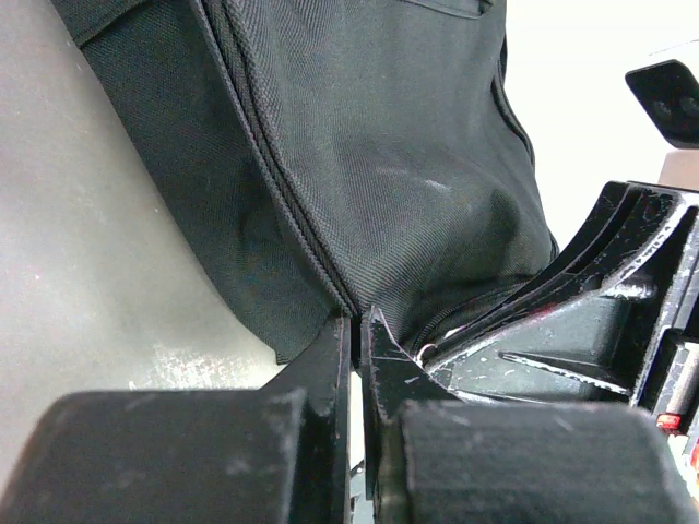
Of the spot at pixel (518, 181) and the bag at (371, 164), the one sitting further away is the spot at pixel (518, 181).
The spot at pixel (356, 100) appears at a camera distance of 19.1 cm.
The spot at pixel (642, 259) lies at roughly 15.1 cm from the camera.
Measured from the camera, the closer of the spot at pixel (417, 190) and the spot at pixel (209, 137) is the spot at pixel (209, 137).
